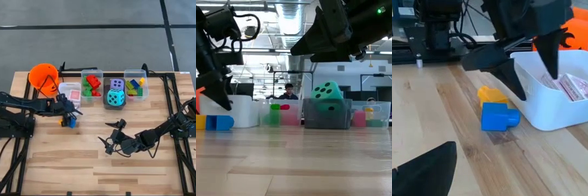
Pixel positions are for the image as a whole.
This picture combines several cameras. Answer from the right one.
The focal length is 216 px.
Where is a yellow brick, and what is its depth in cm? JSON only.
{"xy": [492, 95], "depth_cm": 36.2}
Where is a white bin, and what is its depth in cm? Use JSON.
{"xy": [556, 111], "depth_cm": 32.8}
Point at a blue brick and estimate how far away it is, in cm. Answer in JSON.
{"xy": [499, 117], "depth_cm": 31.8}
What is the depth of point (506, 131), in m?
0.34
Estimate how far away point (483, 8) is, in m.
0.29
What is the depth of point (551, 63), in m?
0.34
